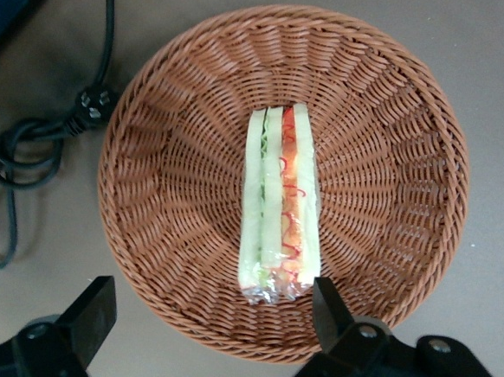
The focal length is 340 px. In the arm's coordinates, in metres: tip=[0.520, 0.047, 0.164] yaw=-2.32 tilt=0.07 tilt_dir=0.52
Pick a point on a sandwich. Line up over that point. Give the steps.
Sandwich: pixel (279, 205)
Where the gripper would land: (239, 206)
Error right in the image: about 0.033 m
Error up in the image: about 0.021 m
Image right, in the arm's axes = (cos(yaw), sin(yaw)) = (cos(-2.32), sin(-2.32)) = (-0.681, -0.732)
Image up, in the arm's axes = (-sin(yaw), cos(yaw)) = (0.732, -0.681)
Move = error right * image right + error up * image up = 0.033 * (-0.681, -0.732) + 0.021 * (0.732, -0.681) = (-0.007, -0.038) m
New position = tip + move = (0.520, 0.047) + (-0.007, -0.038) = (0.513, 0.009) m
Distance to move = sqrt((-0.007)^2 + (-0.038)^2) = 0.039 m
Lined up before the move (within 0.02 m)? 0.039 >= 0.02, so no
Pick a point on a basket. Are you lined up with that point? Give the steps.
Basket: pixel (378, 92)
Where the gripper would land: (239, 206)
Error right in the image: about 0.117 m
Error up in the image: about 0.102 m
Image right, in the arm's axes = (cos(yaw), sin(yaw)) = (cos(-2.32), sin(-2.32)) = (-0.681, -0.732)
Image up, in the arm's axes = (-sin(yaw), cos(yaw)) = (0.732, -0.681)
Move = error right * image right + error up * image up = 0.117 * (-0.681, -0.732) + 0.102 * (0.732, -0.681) = (-0.005, -0.155) m
New position = tip + move = (0.520, 0.047) + (-0.005, -0.155) = (0.515, -0.108) m
Distance to move = sqrt((-0.005)^2 + (-0.155)^2) = 0.155 m
Lined up (within 0.02 m)? 0.155 >= 0.02, so no
